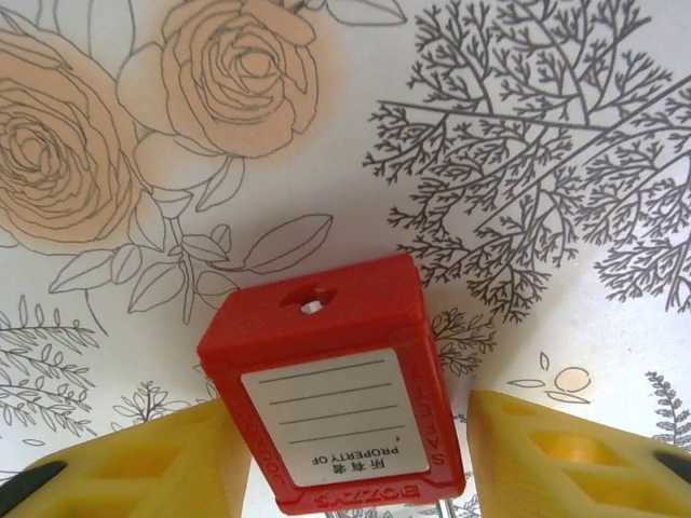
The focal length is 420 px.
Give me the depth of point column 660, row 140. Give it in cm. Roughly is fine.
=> Maybe 7 cm.
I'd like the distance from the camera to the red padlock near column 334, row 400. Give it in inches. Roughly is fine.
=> Depth: 3 in.
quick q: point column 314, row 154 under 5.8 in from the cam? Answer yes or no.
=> Yes
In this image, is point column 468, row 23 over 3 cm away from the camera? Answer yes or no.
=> Yes
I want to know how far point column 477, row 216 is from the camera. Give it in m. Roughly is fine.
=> About 0.08 m.
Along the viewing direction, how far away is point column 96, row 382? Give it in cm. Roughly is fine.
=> I'd say 10 cm.
